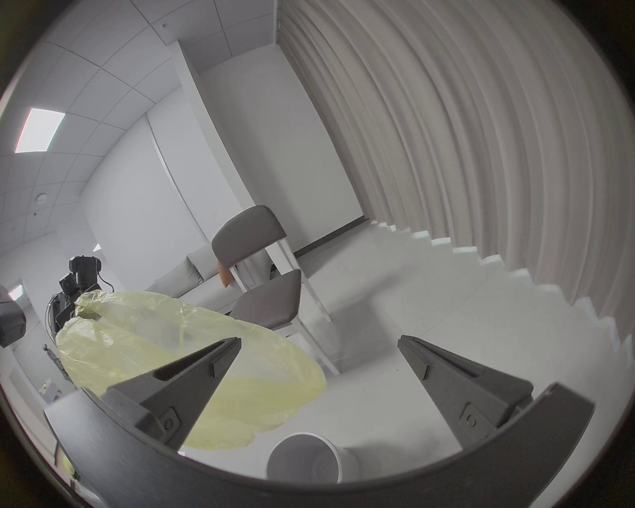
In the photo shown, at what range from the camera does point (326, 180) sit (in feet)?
6.869

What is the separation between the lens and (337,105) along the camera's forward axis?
136.5cm

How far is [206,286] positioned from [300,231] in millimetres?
1318

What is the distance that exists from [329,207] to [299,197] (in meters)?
0.416

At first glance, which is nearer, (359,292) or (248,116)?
(359,292)

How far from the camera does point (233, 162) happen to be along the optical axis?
1.256 metres

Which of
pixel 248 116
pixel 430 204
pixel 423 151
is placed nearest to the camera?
pixel 423 151

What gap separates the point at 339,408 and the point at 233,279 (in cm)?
126.1

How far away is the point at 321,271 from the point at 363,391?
118.7cm

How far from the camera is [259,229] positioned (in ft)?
2.614

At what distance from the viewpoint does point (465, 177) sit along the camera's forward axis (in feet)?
2.322

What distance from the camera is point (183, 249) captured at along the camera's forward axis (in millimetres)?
1922

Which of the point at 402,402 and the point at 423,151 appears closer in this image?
the point at 402,402

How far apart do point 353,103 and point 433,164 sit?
2.889 feet

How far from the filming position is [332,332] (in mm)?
943

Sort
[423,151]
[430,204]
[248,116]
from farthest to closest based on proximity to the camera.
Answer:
[248,116], [430,204], [423,151]

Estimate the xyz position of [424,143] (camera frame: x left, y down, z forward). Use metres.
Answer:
(-0.675, -0.690, 0.837)

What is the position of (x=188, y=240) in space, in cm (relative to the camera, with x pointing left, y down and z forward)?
(168.7, -17.6, 191.8)

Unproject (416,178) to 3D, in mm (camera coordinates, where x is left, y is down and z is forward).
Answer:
(-694, -527, 1017)

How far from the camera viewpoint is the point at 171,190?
172.4 cm

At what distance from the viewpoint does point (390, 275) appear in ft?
3.728

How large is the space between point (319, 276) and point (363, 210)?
119.3cm

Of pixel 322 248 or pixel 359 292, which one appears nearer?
pixel 359 292
